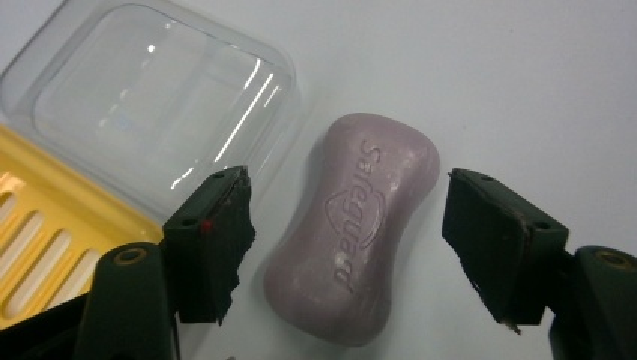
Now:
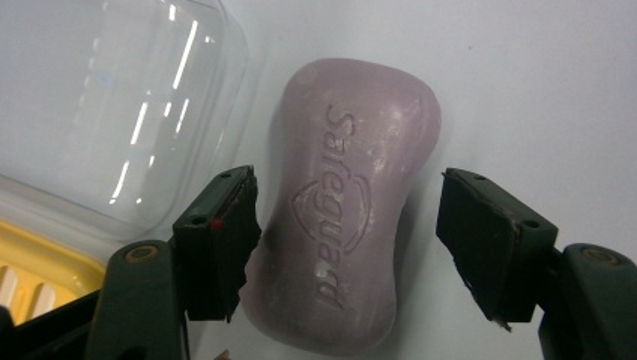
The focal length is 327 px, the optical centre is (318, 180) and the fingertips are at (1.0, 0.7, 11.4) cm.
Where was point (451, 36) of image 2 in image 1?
[452, 117]
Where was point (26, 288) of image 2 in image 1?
[74, 252]
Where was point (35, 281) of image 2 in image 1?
[84, 245]
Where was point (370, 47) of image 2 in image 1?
[392, 114]
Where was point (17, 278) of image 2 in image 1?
[69, 240]
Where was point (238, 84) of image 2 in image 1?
[288, 124]
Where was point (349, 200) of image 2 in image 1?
[368, 208]
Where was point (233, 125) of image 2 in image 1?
[278, 152]
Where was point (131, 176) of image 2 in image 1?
[190, 177]
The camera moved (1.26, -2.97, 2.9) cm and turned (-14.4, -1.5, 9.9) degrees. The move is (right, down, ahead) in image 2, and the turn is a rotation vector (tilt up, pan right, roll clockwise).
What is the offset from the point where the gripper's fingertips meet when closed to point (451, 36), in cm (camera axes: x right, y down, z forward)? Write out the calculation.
In image 1: (452, 117)
Lens distortion: small
Without the rotation = (452, 117) rotated by (14.4, 1.5, -9.9) degrees = (454, -2)
Parallax in y = -2 - 36 = -38 px
Pixels from centre = -2 - 180 = -182 px
Depth = (focal length * move down - pixels from centre * move ahead) / parallax = (327 * (-2.97) - (-182) * 2.9) / (-38) = (-971.19 - (-527.8)) / (-38) = -443.39 / (-38) = 11.7 cm
Right of the camera = (x - centre x) * depth / focal length = (451 - 318) * 11.7 / 327 = 4.8 cm
Down from the camera = (y - centre y) * depth / focal length = (36 - 180) * 11.7 / 327 = -5.2 cm
Offset = (right, down, depth) - fingertips = (4.8, -5.2, 11.7) - (1.0, 0.7, 11.4) = (3.8, -5.9, 0.3) cm
Would the fingertips close on that exact spot? no
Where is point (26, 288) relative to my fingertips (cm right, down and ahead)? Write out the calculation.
In image 1: (74, 252)
Lens distortion: small
Without the rotation = (74, 252) rotated by (14.4, 1.5, -9.9) degrees = (104, 206)
Parallax in y = 206 - 288 = -82 px
Pixels from centre = 206 - 180 = 26 px
Depth = (focal length * move down - pixels from centre * move ahead) / parallax = (327 * (-2.97) - 26 * 2.9) / (-82) = (-971.19 - 75.4) / (-82) = -1046.59 / (-82) = 12.8 cm
Right of the camera ~ -11.6 cm
Down from the camera ~ 4.3 cm
Offset = (right, down, depth) - fingertips = (-11.6, 4.3, 12.8) - (1.0, 0.7, 11.4) = (-12.6, 3.6, 1.4) cm
Would the fingertips close on that exact spot? no
